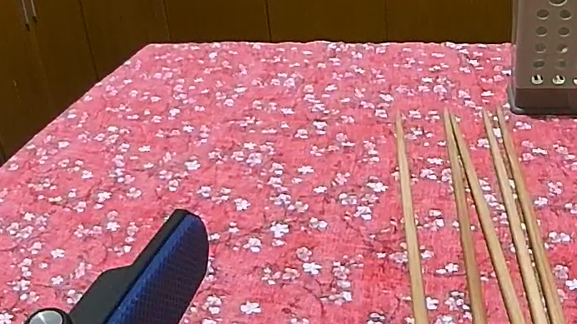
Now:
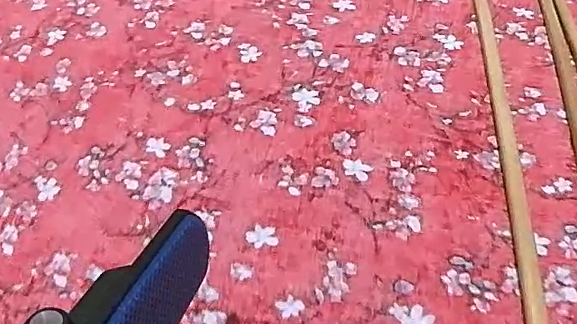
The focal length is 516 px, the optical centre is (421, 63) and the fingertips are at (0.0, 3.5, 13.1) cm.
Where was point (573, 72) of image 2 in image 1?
[467, 197]
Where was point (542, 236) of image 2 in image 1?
[433, 299]
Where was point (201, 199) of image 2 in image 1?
[212, 290]
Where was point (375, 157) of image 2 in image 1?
[324, 261]
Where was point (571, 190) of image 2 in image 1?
[457, 270]
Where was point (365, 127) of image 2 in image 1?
[318, 243]
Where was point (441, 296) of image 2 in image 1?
out of view
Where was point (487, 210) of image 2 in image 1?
[397, 286]
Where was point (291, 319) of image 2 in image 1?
out of view
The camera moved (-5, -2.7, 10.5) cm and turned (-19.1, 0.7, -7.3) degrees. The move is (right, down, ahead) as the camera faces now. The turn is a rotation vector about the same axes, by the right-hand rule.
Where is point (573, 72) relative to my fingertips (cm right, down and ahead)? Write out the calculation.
Match in image 1: (467, 197)
Lens distortion: small
With the camera's turn undone = (467, 197) rotated by (19.1, -0.7, 7.3) degrees = (453, 27)
Shift in x = 453 - 573 = -120 px
Pixels from centre = 453 - 421 = 32 px
Depth = (focal length × move right - pixels from centre × move ahead) / shift = (516 × (-5) - 32 × 10.5) / (-120) = (-2580 - 336) / (-120) = -2916 / (-120) = 24.3 cm
Right of the camera = (x - centre x) × depth / focal length = (573 - 421) × 24.3 / 516 = 7.2 cm
Down from the camera = (y - centre y) × depth / focal length = (72 - 63) × 24.3 / 516 = 0.4 cm
From the fingertips = (right, down, depth) - fingertips = (7.2, 0.4, 24.3) - (0.0, 3.5, 13.1) = (7.2, -3.1, 11.2) cm
Between the fingers? no
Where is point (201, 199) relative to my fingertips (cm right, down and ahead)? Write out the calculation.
Match in image 1: (212, 290)
Lens distortion: too large to triangulate
Estimated depth ≈ 17.0 cm
Right of the camera ≈ -8.0 cm
Down from the camera ≈ 4.9 cm
From the fingertips = (right, down, depth) - fingertips = (-8.0, 4.9, 17.0) - (0.0, 3.5, 13.1) = (-8.0, 1.4, 3.9) cm
Between the fingers? no
